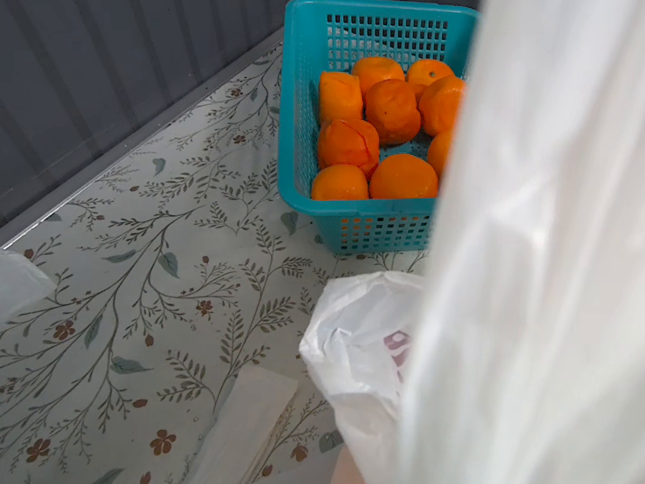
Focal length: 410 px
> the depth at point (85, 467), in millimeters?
Approx. 339 millimeters.
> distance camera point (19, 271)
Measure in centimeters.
Approx. 41.0 centimeters.
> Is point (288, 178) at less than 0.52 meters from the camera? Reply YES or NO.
YES.
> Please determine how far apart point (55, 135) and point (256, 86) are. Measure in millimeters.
Approx. 231 millimeters.
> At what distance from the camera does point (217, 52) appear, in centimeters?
Approx. 64.5 centimeters.
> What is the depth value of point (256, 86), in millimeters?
Approx. 609 millimeters.
